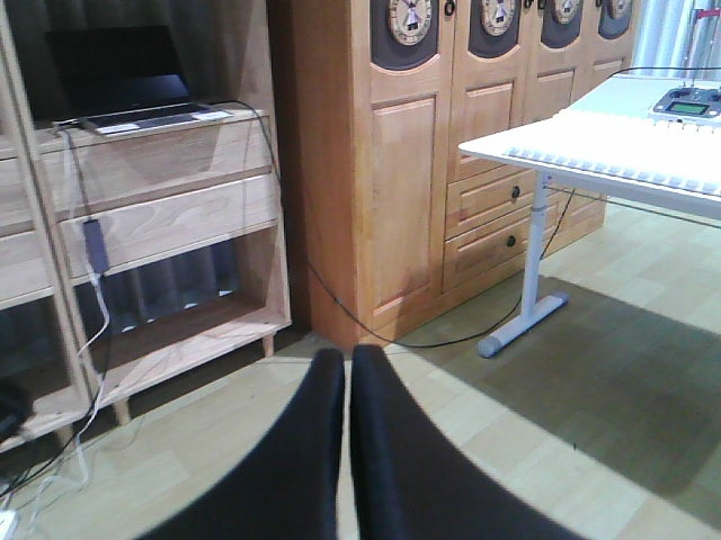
Input: Work out how far the laptop at (135, 97) is from the camera's viewpoint.
Output: The camera is 1.40 m from the laptop at (135, 97).
Input: Between point (339, 333) and the shelf at (169, 208), what's closest to the camera?
Output: the shelf at (169, 208)
Input: Please report the distance between the lens and point (350, 188).
Output: I'd estimate 1.50 m.
Input: Is point (688, 432) nearer to the camera than point (375, 460), or the other way round?
Output: That would be point (375, 460).
